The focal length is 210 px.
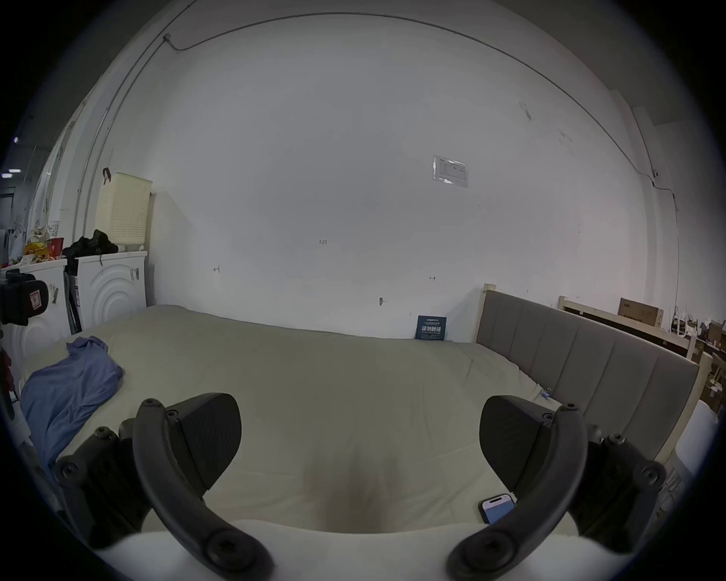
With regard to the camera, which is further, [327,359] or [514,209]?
[514,209]

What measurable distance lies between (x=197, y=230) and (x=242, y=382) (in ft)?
3.451

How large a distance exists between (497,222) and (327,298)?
1.100 metres

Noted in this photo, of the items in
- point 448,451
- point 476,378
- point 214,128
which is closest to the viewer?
point 448,451

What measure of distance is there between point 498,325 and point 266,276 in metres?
1.228

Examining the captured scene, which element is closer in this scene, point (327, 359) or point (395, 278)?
point (327, 359)

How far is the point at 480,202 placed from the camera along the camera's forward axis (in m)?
1.080

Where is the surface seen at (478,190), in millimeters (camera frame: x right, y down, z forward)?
(687, -601, 1069)

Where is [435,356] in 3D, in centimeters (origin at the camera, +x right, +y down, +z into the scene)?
(31.6, 28.6, 88.1)

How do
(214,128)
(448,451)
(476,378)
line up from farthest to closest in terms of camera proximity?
(214,128), (476,378), (448,451)

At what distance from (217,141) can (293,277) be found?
107.2 cm

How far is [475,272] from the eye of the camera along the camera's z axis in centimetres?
113.9

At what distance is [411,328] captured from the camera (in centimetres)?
117.0

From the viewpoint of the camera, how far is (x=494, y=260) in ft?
3.713

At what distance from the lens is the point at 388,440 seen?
406 mm

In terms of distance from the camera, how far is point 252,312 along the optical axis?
1.120 metres

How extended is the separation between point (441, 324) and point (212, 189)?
1.597 meters

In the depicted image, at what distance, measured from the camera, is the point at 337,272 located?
110.8 cm

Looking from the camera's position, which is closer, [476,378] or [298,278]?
[476,378]

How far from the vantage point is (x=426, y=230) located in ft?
3.595

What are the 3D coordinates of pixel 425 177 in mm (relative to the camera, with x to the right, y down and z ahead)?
(342, -630, 1051)

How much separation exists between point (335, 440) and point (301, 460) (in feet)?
0.309

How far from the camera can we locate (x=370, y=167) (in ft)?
3.386
